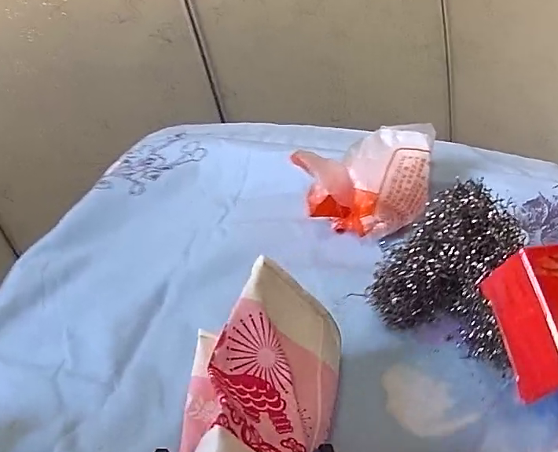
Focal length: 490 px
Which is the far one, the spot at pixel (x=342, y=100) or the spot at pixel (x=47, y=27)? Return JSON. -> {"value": "spot at pixel (x=342, y=100)"}
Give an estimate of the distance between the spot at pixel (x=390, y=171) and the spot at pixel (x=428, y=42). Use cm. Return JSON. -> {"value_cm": 63.0}
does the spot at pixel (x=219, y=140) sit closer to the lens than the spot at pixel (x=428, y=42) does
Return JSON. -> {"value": true}
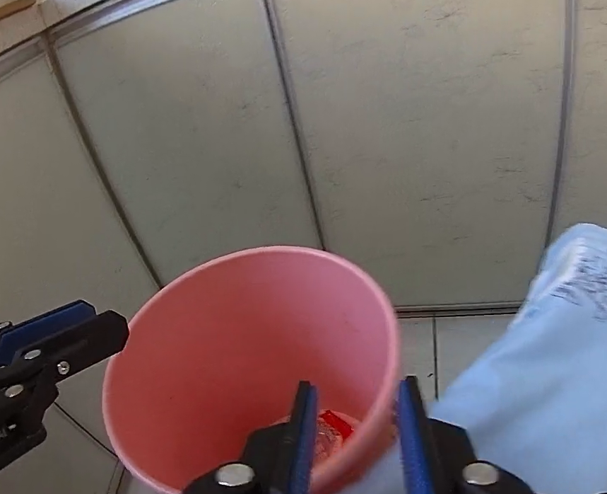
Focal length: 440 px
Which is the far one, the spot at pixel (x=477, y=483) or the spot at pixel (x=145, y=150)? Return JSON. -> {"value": "spot at pixel (x=145, y=150)"}
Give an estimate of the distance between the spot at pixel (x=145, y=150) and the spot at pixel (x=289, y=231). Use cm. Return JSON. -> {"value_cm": 29.1}
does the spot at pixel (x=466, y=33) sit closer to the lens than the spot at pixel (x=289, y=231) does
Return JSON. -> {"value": true}
